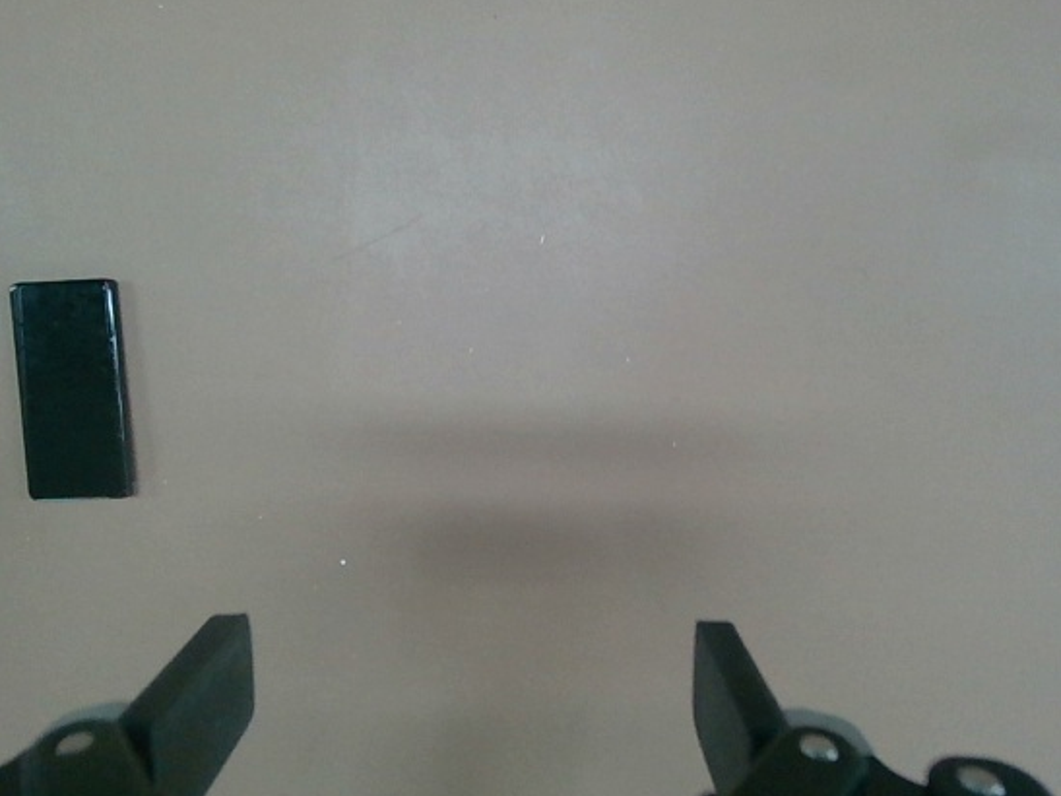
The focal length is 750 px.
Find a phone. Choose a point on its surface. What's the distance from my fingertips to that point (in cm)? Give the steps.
Where the fingertips would meet: at (481, 637), depth ≈ 16.4 cm
Phone: at (66, 321), depth ≈ 52.6 cm
Forward = object depth - fingertip depth = 52.6 - 16.4 = 36.2 cm
Right of the fingertips ≈ -31.7 cm
Down from the fingertips ≈ -9.0 cm
Straight-line distance = sqrt(forward^2 + right^2 + down^2) = sqrt(36.2^2 + (-31.7)^2 + (-9.0)^2) = 49.0 cm
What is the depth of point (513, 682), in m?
0.565
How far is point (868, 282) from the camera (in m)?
0.542
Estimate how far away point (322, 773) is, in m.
0.569
